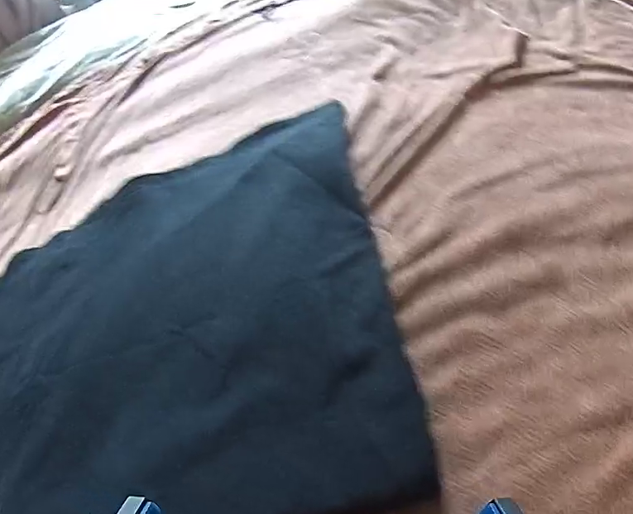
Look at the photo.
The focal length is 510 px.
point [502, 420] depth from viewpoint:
0.210 m
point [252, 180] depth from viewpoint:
0.430 m
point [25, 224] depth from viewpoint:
0.639 m
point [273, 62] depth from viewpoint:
0.616 m
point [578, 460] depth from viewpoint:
0.179 m
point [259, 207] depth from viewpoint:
0.397 m
